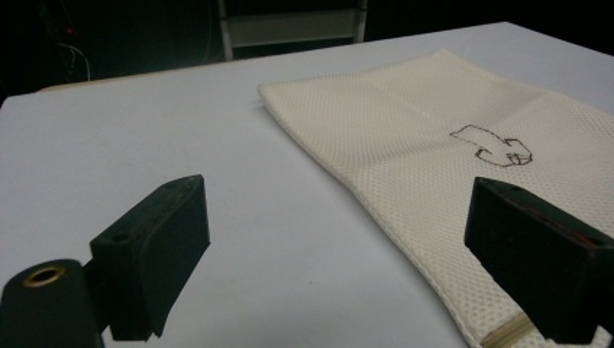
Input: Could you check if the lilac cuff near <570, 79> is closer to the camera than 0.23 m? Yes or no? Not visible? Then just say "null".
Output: null
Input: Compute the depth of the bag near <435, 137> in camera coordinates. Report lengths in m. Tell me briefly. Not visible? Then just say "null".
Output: Somewhere near 0.300 m.
